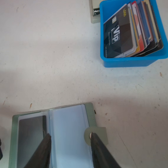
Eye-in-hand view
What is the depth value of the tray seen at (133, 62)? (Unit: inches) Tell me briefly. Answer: The distance from the camera to the tray seen at (133, 62) is 6.8 inches.
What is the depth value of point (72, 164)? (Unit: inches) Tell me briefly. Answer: The distance from the camera to point (72, 164) is 5.9 inches.
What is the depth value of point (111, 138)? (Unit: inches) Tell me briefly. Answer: The distance from the camera to point (111, 138) is 6.5 inches.
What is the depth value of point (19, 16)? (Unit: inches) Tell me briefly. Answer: The distance from the camera to point (19, 16) is 11.2 inches.
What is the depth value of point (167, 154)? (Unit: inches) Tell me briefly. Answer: The distance from the camera to point (167, 154) is 6.1 inches.
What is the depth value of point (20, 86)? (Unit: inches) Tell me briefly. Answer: The distance from the camera to point (20, 86) is 8.1 inches.
